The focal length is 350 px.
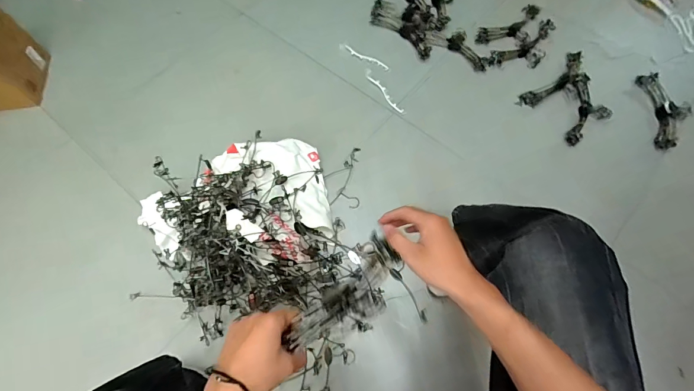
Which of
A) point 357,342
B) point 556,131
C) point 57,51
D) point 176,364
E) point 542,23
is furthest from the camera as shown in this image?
point 57,51

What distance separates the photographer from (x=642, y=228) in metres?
1.002

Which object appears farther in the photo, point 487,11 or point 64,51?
point 64,51

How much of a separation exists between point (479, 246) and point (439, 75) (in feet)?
2.604

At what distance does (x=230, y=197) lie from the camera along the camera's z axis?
912mm

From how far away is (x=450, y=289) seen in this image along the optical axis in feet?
1.370

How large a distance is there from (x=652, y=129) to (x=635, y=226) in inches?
13.57

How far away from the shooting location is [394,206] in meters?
1.073

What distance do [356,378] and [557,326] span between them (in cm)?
60.6

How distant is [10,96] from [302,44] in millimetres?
994

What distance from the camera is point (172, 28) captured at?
1675 mm

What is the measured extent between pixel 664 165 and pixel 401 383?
1038 mm

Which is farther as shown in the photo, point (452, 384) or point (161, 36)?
point (161, 36)

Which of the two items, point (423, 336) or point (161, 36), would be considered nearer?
point (423, 336)

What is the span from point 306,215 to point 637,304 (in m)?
1.000

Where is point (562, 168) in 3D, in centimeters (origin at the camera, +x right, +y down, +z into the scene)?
(70.0, -8.7, 115.1)

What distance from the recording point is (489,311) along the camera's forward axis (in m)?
0.397

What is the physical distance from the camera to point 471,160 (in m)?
1.158

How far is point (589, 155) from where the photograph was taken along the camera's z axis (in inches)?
42.69

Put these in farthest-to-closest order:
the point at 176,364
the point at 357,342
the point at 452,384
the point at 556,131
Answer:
the point at 556,131 → the point at 357,342 → the point at 452,384 → the point at 176,364

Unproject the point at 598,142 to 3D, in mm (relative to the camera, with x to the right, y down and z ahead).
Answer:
(751, -158, 1061)

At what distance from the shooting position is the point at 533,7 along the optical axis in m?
1.341

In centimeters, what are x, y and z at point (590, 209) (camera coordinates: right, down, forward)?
(75.8, 4.3, 110.4)
